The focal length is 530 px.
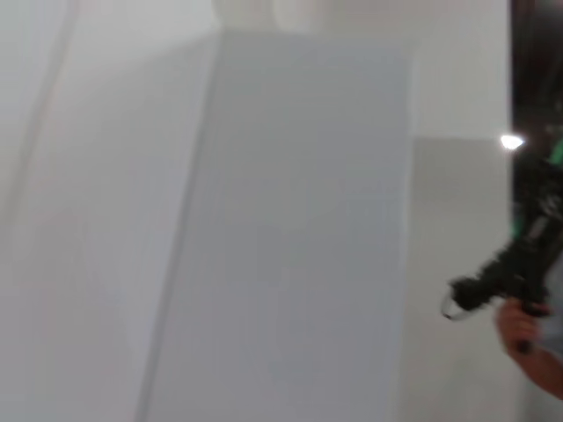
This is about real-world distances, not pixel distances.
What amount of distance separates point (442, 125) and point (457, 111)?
88mm

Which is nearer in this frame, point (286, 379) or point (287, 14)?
point (286, 379)

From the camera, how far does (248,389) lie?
2.643ft

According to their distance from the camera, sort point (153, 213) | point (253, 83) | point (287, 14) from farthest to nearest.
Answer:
1. point (287, 14)
2. point (253, 83)
3. point (153, 213)

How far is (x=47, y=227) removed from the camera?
23.04 inches

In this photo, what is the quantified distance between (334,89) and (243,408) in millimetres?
573

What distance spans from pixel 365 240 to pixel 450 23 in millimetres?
1651

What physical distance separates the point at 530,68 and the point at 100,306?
14.420 feet

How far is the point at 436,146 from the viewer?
6.407 feet

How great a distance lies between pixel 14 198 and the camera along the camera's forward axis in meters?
0.537

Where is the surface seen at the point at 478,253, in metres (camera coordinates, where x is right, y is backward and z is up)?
(0.681, -1.807, -0.135)

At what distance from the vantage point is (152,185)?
803 millimetres

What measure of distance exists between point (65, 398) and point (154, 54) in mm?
485

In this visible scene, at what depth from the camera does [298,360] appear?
2.685 feet

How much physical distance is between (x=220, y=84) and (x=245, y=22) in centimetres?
36.5

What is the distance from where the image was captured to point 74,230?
2.062ft

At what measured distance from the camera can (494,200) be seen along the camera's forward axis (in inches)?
73.60

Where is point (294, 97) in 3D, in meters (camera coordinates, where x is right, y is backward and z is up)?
(0.034, -0.983, 0.214)

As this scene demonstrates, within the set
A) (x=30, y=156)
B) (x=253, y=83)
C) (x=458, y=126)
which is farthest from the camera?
(x=458, y=126)

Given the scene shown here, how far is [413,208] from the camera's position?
187.0 centimetres

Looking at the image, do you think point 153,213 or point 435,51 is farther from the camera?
point 435,51

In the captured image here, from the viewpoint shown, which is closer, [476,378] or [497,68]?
[476,378]

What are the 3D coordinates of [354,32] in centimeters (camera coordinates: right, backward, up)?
(32.0, -219.9, 74.1)
